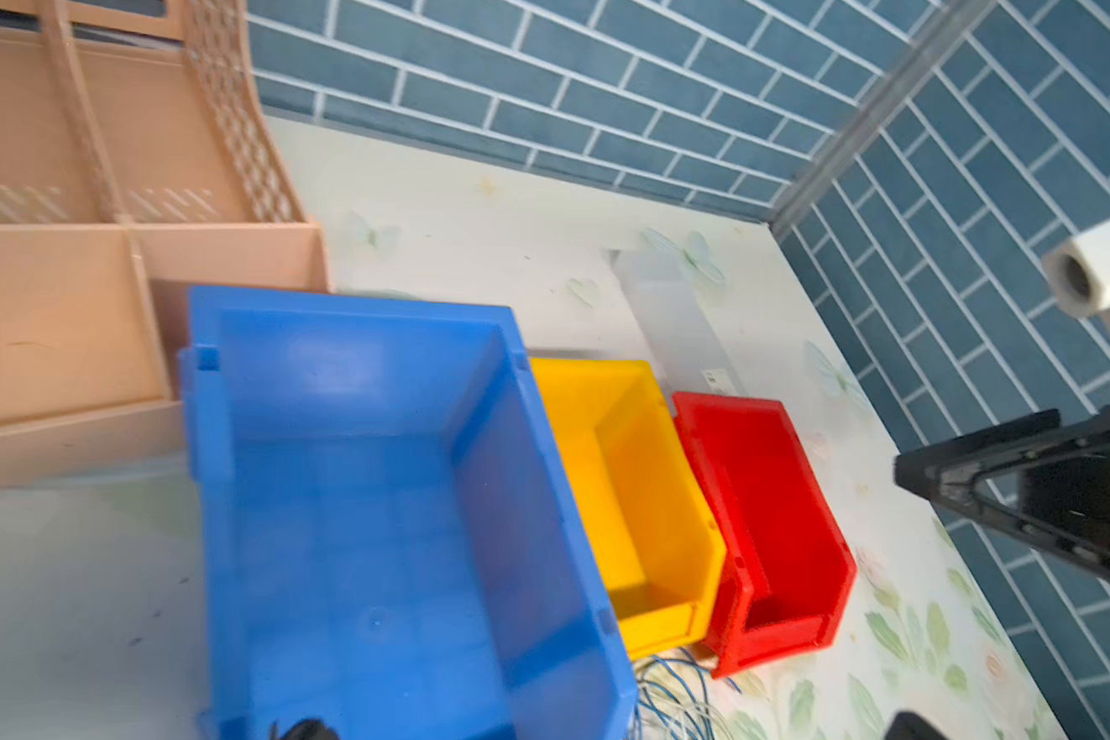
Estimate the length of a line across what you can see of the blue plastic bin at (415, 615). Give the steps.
Actual size ≈ 14.8 cm
Edge pixels: (207, 589), (591, 555)
Apparent size = √((591 − 207)² + (589 − 555)²) = 386 px
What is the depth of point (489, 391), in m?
0.33
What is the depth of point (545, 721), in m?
0.29
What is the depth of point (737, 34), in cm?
58.4
